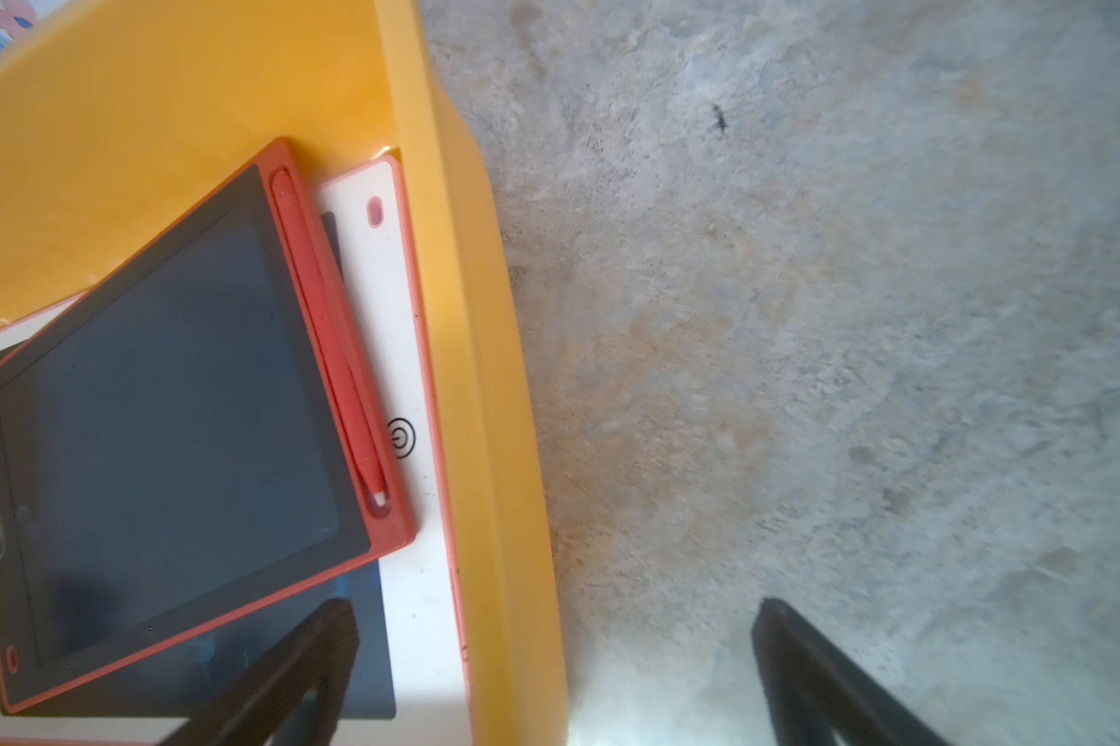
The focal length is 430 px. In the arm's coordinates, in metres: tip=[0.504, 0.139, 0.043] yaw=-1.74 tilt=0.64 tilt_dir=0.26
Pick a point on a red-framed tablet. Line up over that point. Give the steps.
Red-framed tablet: at (186, 457)
Where the gripper would land: (602, 570)
Error right in the image ≈ -0.153 m
Error up in the image ≈ 0.031 m
Image right, in the arm's axes = (cos(yaw), sin(yaw)) = (cos(-1.74), sin(-1.74)) = (-0.168, -0.986)
Image up, in the arm's axes = (-sin(yaw), cos(yaw)) = (0.986, -0.168)
Move = error right × image right + error up × image up = -0.153 × (-0.168, -0.986) + 0.031 × (0.986, -0.168) = (0.056, 0.146) m
New position = tip + move = (0.504, 0.139) + (0.056, 0.146) = (0.560, 0.285) m
Distance to move = √(0.056² + 0.146²) = 0.156 m
Lined up already (within 0.02 m)? 0.156 ≥ 0.02, so no
